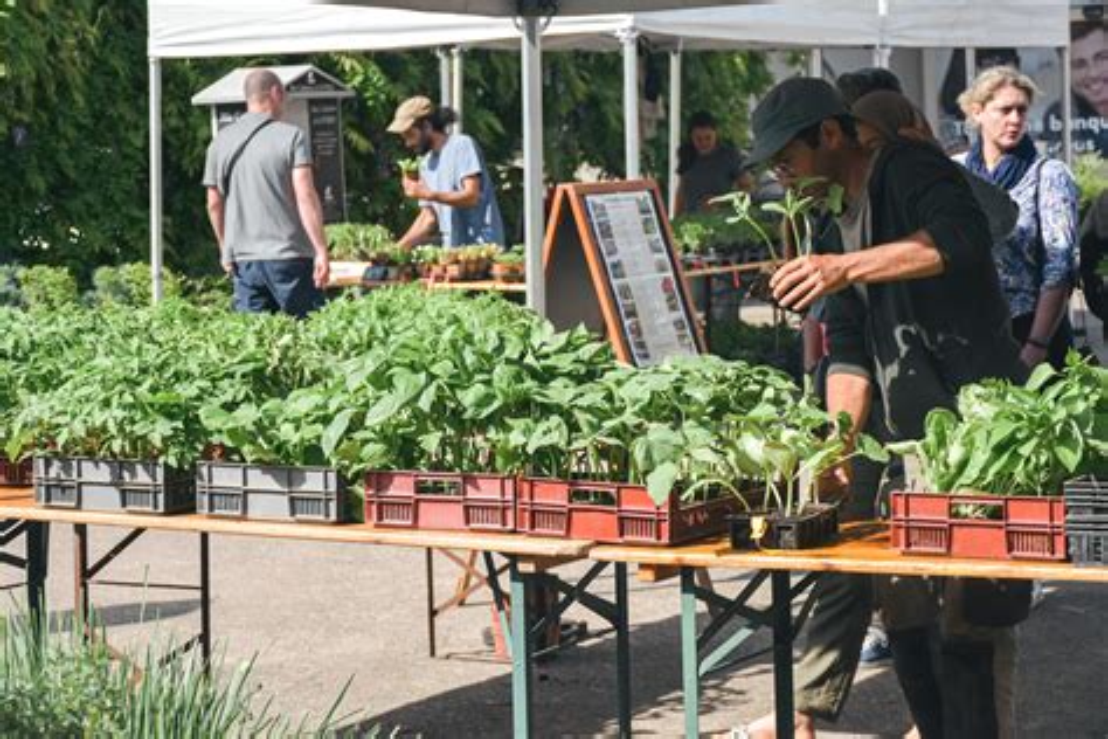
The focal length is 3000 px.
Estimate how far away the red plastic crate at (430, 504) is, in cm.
679.9
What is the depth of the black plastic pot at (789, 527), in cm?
636.1
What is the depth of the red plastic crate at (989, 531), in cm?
602.4
